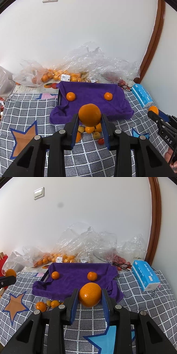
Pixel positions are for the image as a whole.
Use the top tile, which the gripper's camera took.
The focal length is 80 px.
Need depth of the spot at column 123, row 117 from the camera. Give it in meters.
I'd say 0.328 meters.
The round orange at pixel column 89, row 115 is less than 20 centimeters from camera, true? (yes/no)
yes
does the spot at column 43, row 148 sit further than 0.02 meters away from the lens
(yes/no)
yes
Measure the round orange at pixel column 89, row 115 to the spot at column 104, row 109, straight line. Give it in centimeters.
Estimated: 27.5 centimeters.
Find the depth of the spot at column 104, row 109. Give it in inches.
Roughly 14.3 inches from the viewpoint.
